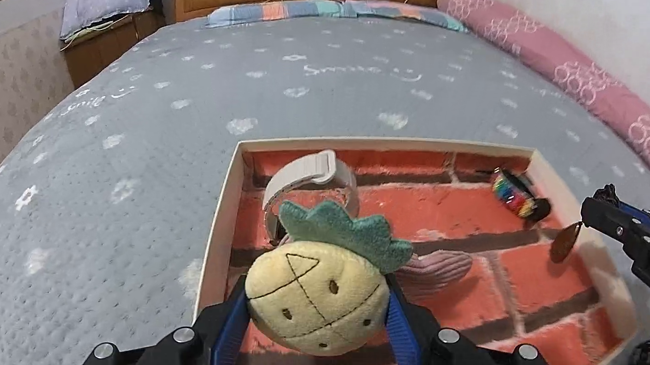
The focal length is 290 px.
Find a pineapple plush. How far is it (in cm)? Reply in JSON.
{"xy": [316, 292], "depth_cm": 9.5}
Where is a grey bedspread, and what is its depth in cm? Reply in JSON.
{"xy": [81, 244], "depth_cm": 19.9}
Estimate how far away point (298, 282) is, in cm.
9.6
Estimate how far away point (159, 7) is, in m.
1.201
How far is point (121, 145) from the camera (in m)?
0.319
